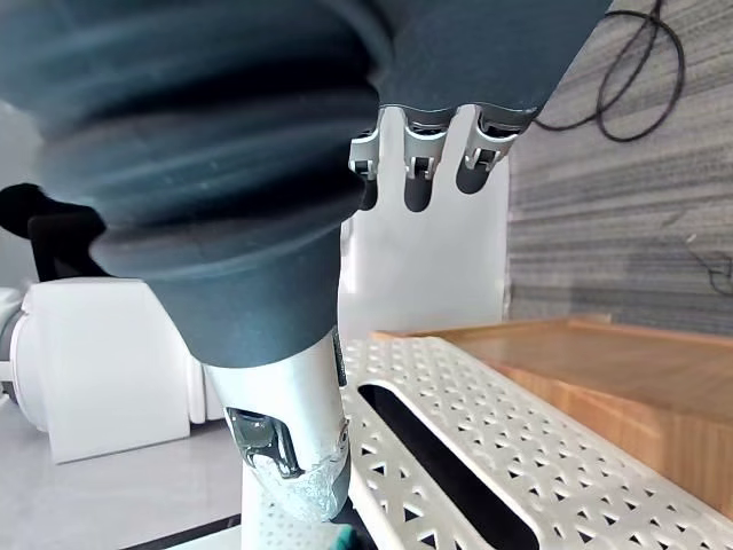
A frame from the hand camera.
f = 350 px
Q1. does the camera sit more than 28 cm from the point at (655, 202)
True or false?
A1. True

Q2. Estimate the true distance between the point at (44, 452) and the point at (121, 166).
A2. I get 49.2 cm.

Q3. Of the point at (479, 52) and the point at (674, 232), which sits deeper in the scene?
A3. The point at (674, 232) is deeper.

